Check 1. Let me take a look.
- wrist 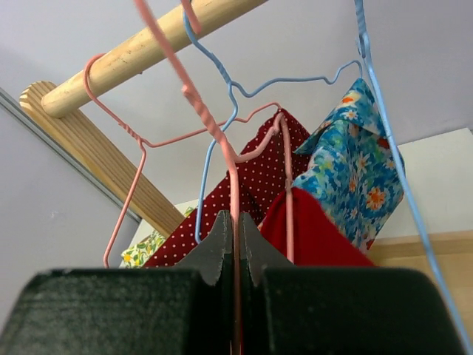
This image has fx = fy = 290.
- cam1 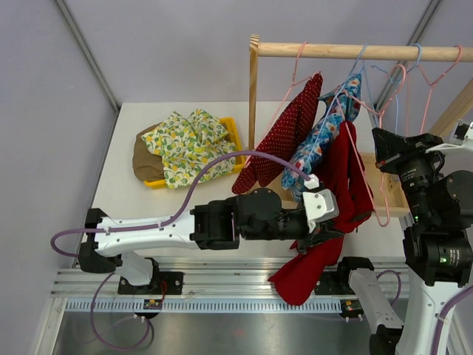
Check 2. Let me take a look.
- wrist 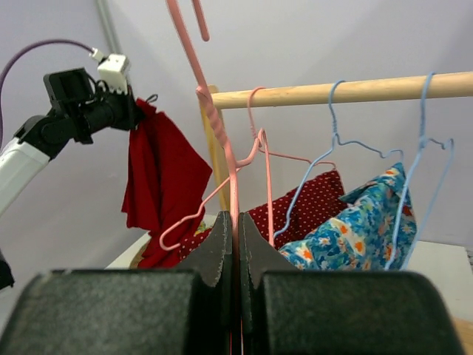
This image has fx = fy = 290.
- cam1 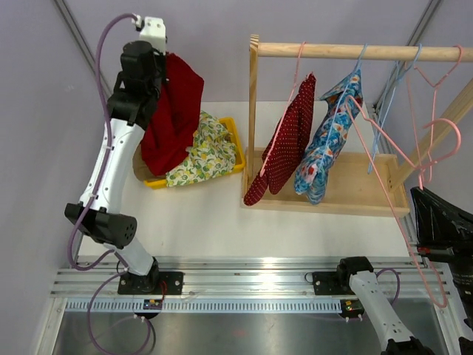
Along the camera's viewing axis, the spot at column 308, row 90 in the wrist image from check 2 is 424 mm out.
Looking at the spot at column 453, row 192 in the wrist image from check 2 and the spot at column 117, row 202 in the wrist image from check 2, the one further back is the spot at column 117, row 202 in the wrist image from check 2.
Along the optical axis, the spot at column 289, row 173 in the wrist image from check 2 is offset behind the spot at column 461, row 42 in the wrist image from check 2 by 345 mm.
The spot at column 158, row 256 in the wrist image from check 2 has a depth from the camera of 872 mm.
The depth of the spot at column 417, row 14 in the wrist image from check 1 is 555 mm.
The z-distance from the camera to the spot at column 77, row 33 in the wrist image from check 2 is 936 mm.
